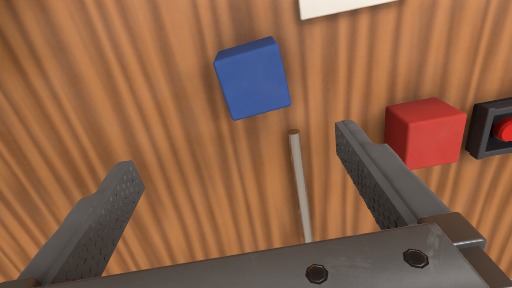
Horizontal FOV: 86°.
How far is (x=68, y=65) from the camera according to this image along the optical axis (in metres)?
0.27

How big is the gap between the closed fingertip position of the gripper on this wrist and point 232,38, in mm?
152

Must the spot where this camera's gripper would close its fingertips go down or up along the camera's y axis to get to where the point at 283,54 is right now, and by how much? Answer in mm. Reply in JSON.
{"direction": "up", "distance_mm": 95}

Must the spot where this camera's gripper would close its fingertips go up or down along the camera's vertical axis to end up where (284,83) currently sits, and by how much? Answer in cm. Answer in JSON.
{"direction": "up", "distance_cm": 5.8}

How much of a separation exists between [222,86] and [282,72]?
52 mm

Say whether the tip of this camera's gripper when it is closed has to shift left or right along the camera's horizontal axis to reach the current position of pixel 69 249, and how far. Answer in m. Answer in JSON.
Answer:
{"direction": "left", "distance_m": 0.055}

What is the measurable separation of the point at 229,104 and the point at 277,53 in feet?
0.19

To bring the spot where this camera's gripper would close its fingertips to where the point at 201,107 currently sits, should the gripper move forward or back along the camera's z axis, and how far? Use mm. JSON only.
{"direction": "forward", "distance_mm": 140}

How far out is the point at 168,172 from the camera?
0.33 meters

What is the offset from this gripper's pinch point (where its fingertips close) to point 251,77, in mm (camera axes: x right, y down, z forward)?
(8, -63, 78)

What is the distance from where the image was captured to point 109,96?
284 millimetres

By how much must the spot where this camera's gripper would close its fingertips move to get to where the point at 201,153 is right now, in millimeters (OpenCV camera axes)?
(-52, 4, 167)

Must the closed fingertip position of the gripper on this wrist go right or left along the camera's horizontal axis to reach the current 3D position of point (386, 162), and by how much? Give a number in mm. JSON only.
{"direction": "right", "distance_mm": 62}

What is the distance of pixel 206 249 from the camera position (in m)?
0.40

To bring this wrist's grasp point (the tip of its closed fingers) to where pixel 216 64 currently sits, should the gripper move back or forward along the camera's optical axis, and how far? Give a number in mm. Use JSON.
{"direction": "forward", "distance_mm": 72}

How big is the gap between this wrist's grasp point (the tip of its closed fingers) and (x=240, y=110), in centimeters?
9.9

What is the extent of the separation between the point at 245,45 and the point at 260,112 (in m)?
0.06

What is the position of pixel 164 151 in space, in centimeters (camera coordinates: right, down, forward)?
(-10.5, 0.9, 31.7)

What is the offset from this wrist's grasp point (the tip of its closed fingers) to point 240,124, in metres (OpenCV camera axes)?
(-0.006, -0.028, 0.151)

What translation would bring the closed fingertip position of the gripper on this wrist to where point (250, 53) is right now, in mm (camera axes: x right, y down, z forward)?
(7, -80, 69)
